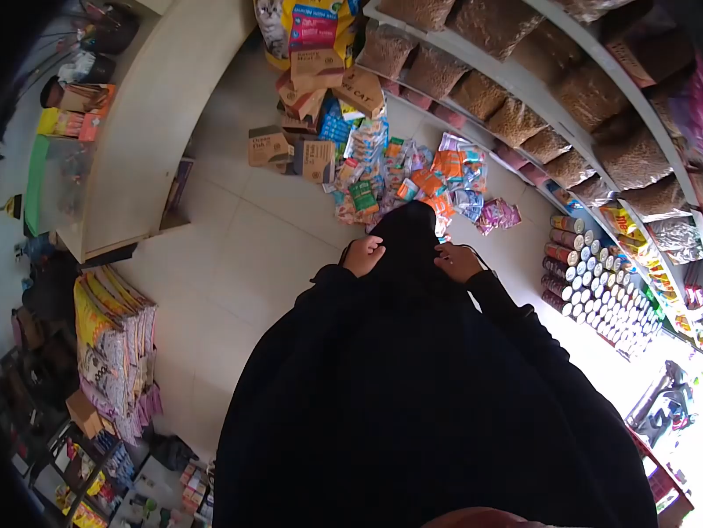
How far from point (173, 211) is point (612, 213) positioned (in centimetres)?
197.0

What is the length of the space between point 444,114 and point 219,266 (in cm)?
117.9

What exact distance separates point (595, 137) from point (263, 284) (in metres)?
1.380

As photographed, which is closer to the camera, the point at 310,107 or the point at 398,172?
the point at 310,107

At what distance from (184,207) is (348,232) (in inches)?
33.45

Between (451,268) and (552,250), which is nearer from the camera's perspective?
(451,268)

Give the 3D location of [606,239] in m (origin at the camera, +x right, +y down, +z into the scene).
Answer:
(1.204, -0.134, 0.863)

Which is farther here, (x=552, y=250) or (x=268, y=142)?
(x=552, y=250)

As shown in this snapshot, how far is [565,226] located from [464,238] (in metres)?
0.511

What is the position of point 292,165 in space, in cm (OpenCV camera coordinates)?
(-24.4, -39.5, 103.7)

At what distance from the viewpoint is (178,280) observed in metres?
1.223

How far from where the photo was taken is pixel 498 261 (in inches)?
45.84

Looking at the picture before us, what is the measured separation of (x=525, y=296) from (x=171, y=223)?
185.2 cm

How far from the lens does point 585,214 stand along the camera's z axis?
83.9 centimetres

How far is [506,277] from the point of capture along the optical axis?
116.2 centimetres

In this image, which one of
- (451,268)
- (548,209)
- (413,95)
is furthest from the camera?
(548,209)

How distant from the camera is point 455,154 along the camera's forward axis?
103.4cm

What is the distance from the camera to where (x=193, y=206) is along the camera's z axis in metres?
1.154

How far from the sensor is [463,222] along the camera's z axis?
1122 millimetres

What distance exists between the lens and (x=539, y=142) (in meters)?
0.634

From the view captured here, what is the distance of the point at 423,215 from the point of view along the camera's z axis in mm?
1013

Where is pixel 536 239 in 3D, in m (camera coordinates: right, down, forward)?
(0.893, -0.126, 1.096)

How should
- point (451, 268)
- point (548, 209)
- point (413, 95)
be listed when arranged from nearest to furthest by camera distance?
1. point (451, 268)
2. point (413, 95)
3. point (548, 209)
